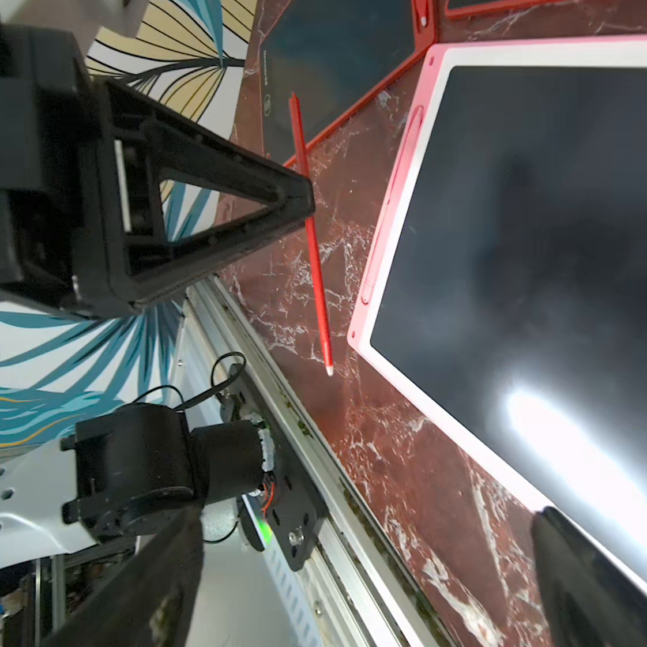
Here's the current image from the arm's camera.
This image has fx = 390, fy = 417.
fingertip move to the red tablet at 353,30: 1.2 centimeters to the left, 12.9 centimeters up and 28.4 centimeters forward.
